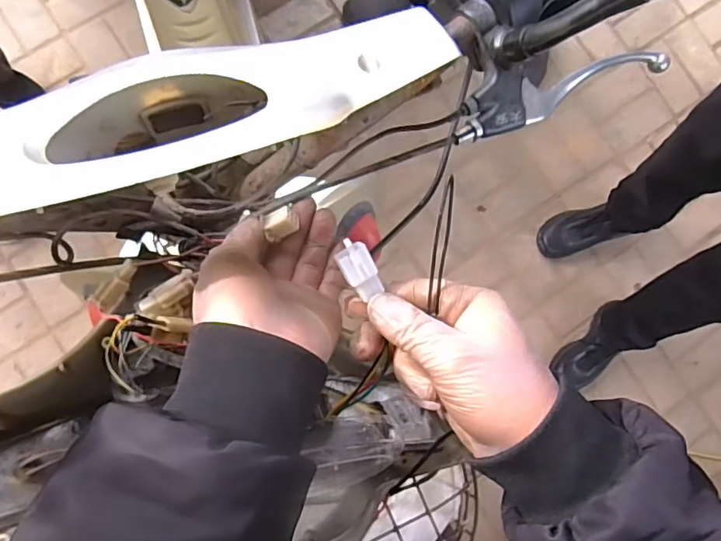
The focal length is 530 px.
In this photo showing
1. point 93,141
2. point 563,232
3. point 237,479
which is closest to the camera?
point 237,479

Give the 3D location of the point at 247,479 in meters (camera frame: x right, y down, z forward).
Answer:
(-0.047, 0.088, 0.224)

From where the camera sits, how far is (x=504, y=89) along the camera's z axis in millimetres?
336

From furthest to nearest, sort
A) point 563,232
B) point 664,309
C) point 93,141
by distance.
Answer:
point 563,232 > point 664,309 > point 93,141

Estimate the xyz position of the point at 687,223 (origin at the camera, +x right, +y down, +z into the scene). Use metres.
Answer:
(0.829, -0.119, 1.355)

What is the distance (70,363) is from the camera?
0.334 m

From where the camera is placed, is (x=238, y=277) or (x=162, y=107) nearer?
(x=238, y=277)

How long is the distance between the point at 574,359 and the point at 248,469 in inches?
45.41

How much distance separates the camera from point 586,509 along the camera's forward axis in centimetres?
25.0

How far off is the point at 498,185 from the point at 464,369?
1.110 meters

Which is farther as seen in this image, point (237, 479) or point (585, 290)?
point (585, 290)

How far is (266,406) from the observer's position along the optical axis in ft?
0.813

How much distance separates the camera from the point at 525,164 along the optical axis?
1.290m

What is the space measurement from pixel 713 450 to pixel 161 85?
1.416 meters

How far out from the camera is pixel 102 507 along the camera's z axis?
217 millimetres

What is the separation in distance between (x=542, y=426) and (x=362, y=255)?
123 millimetres

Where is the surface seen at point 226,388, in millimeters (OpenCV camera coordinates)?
(-62, 54, 246)

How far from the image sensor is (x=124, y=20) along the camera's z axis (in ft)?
4.205

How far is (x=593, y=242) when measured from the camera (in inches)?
49.28

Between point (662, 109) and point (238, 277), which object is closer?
point (238, 277)

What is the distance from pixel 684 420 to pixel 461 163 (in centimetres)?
80.4

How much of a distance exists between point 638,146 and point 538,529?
4.252ft

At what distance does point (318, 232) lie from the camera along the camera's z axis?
349 millimetres
